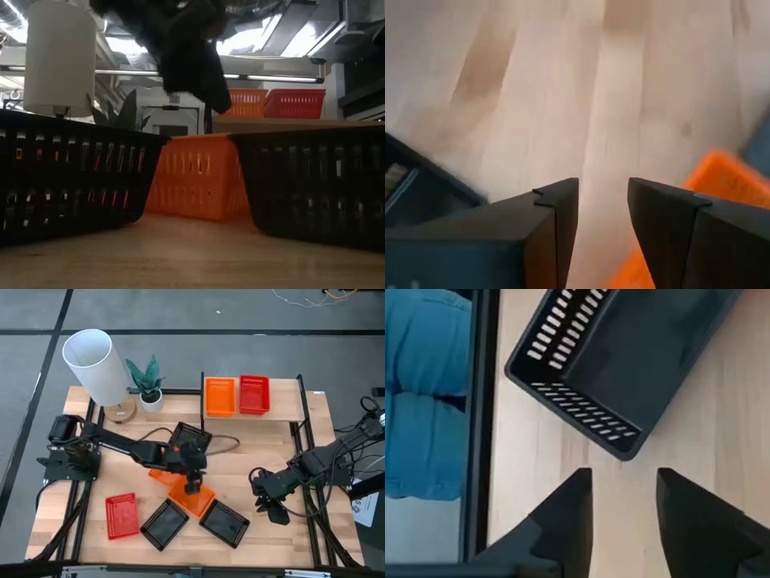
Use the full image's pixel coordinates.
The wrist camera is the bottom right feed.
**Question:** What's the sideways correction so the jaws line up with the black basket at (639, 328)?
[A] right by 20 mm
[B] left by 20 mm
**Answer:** A

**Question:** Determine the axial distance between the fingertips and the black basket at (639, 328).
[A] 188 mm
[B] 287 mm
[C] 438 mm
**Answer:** A

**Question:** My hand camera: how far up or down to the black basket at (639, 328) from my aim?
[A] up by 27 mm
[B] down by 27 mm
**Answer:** A

